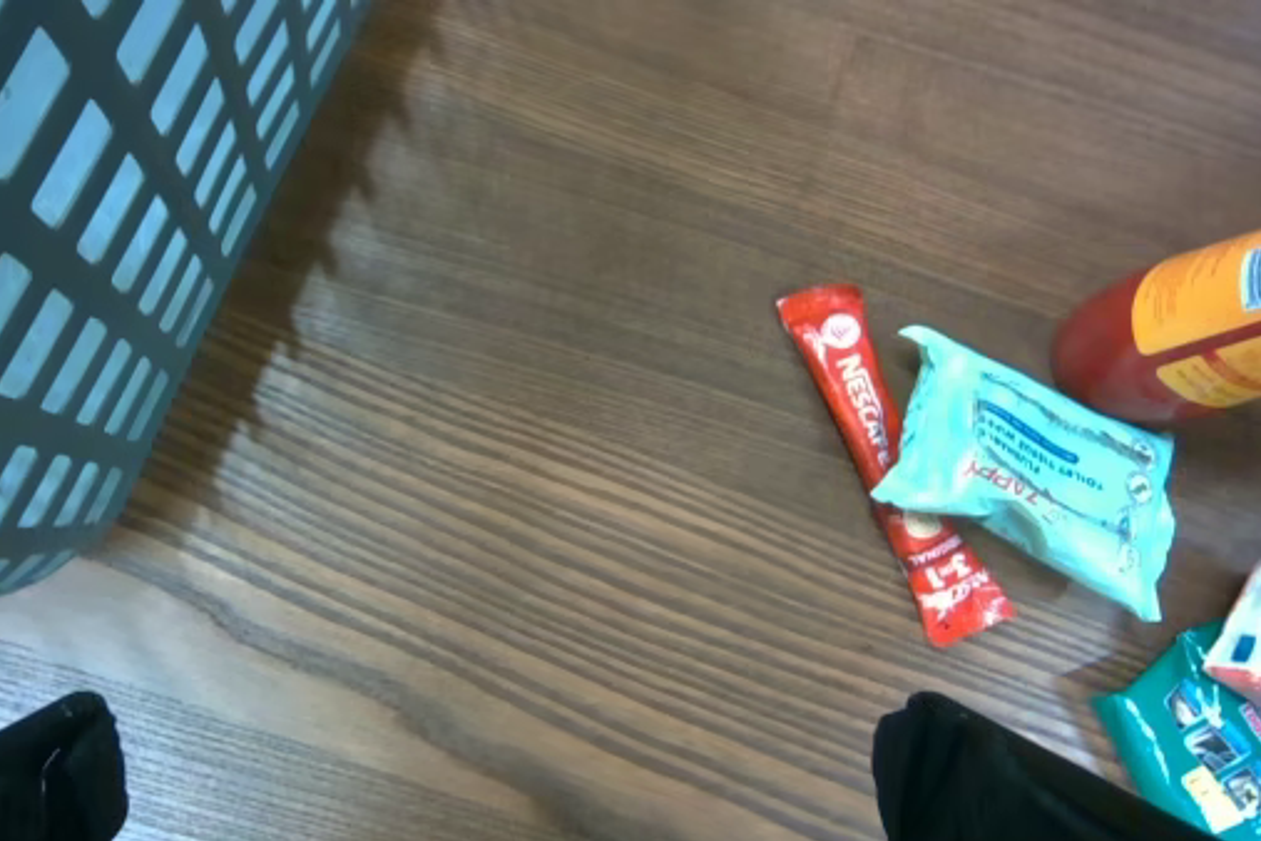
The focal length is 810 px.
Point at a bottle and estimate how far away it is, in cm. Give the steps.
Pixel: (1182, 344)
Edge pixels: (1166, 259), (1213, 411)
Apparent size = sqrt((1213 - 1166)**2 + (411 - 259)**2) = 159 px
True size ~ 5.9 cm
Depth = focal length * true size / apparent size = 810 * 5.9 / 159 = 30.1 cm
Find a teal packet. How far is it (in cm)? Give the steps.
Pixel: (1016, 459)
Edge pixels: (905, 415), (1173, 534)
Apparent size = sqrt((1173 - 905)**2 + (534 - 415)**2) = 293 px
True size ~ 11.2 cm
Depth = focal length * true size / apparent size = 810 * 11.2 / 293 = 31.0 cm
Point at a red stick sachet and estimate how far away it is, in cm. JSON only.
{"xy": [961, 595], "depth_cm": 31.7}
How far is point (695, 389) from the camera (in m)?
0.34
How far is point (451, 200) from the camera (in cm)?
34.2
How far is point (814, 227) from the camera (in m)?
0.35
